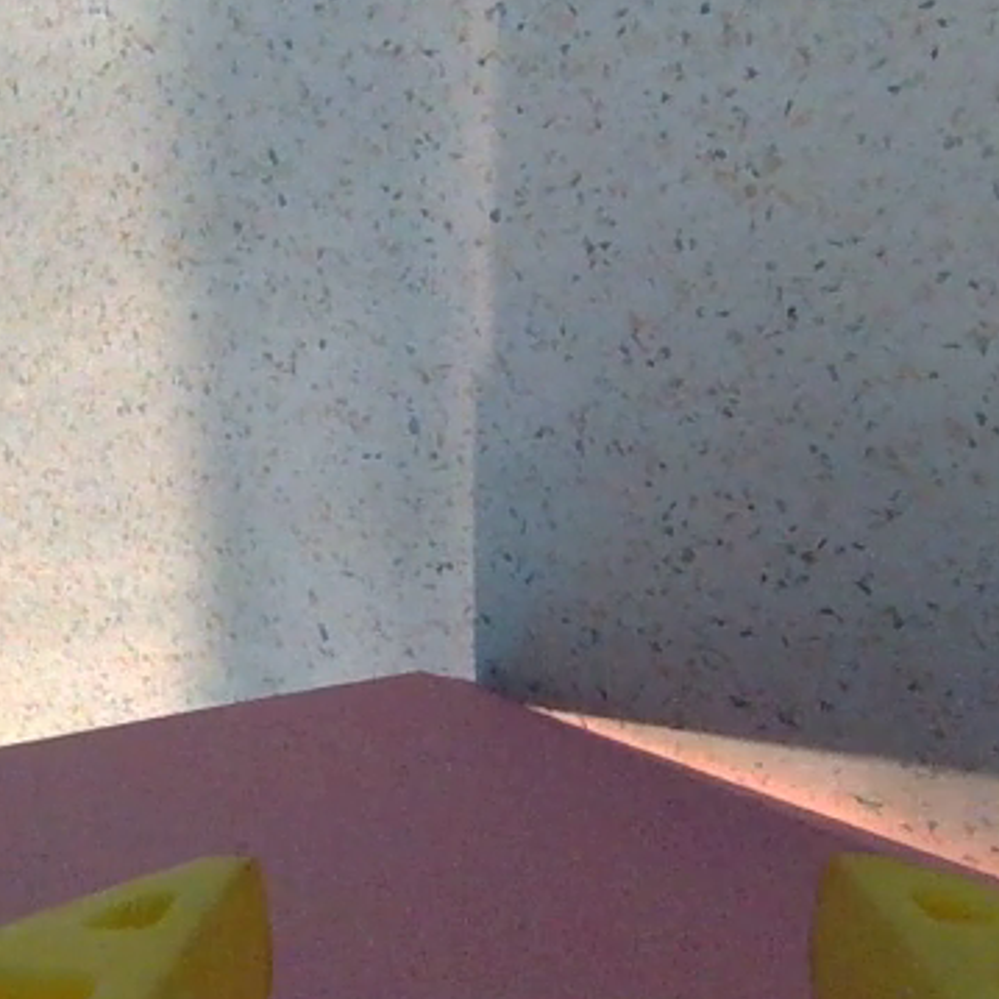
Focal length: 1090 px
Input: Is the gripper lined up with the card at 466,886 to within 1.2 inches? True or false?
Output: False.
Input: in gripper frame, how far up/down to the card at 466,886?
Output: Down by 2.3 inches.
